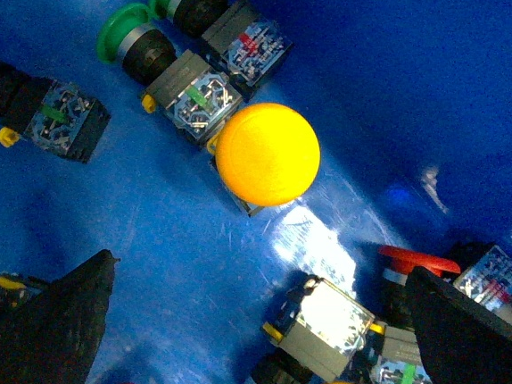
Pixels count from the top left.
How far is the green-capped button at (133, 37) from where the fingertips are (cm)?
13.8 cm.

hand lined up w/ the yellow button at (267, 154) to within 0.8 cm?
No.

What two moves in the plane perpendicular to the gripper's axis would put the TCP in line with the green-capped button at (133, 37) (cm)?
Left by 5.6 cm; up by 4.7 cm.

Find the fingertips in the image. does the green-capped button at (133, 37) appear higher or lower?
Higher.

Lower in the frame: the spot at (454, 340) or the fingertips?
The spot at (454, 340).

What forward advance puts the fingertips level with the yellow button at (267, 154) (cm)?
3.7 cm.

